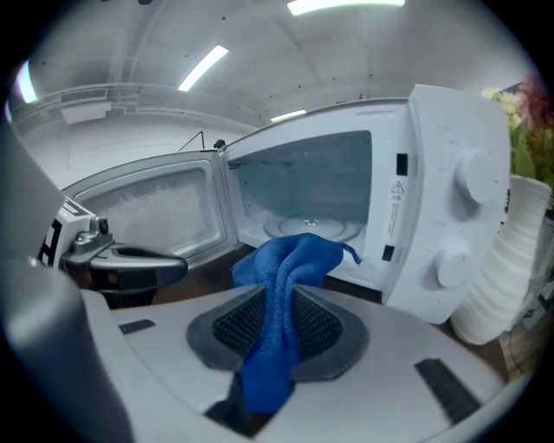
How much greater is the camera distance to the point at (176, 196) than to the point at (268, 268)?
around 0.115 metres
How much greater is the camera distance to the point at (202, 292) than to the point at (286, 241)?
around 0.079 metres
How much greater is the camera distance to the point at (212, 259) than to the point at (210, 171)?
around 0.040 metres
How far off is the point at (250, 222) from whoever took this picture?
around 0.353 metres
What's the distance between the point at (176, 196) and the point at (268, 268)?
around 0.250 metres
